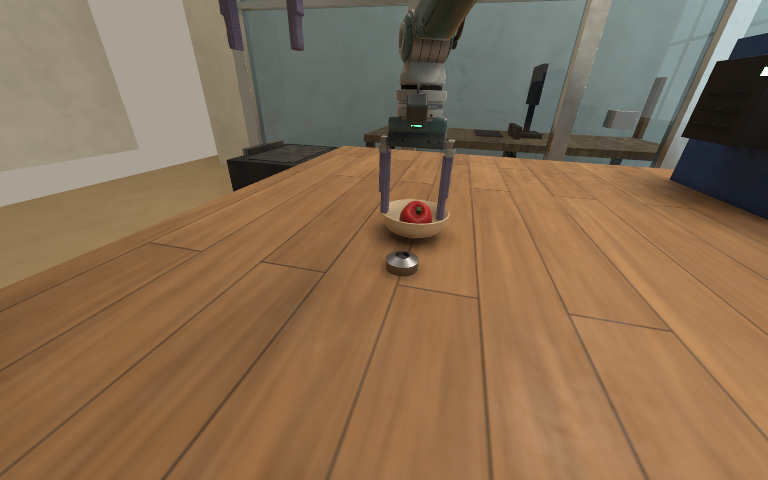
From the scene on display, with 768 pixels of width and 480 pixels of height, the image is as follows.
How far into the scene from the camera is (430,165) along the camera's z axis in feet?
4.245

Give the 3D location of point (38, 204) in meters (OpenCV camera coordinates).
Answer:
(-3.519, -0.362, 2.916)

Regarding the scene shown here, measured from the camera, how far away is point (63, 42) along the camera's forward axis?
4.358m

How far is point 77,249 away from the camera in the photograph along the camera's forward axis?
7.038 feet

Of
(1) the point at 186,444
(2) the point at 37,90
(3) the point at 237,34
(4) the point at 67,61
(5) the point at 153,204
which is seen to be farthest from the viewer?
(4) the point at 67,61

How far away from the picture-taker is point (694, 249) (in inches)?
24.60

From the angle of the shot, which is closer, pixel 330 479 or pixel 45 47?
pixel 330 479

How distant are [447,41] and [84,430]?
55.2 cm

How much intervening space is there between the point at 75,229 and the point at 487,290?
3425 mm

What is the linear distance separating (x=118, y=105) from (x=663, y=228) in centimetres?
746.1

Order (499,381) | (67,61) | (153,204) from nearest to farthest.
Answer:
(499,381), (153,204), (67,61)

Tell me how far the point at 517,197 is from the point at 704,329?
22.61 inches

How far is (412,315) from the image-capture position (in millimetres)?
414

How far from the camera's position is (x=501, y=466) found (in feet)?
0.813

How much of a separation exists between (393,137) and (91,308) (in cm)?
49.5

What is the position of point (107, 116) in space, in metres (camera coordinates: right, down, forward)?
(-4.854, -2.168, 5.026)

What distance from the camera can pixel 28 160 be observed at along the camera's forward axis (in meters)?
4.168

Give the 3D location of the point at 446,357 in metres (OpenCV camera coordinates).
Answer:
(0.076, 0.143, 0.349)

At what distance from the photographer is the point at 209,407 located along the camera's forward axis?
11.29 inches

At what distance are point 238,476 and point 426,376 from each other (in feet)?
0.638

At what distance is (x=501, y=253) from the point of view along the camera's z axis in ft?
1.919

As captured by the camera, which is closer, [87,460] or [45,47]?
[87,460]
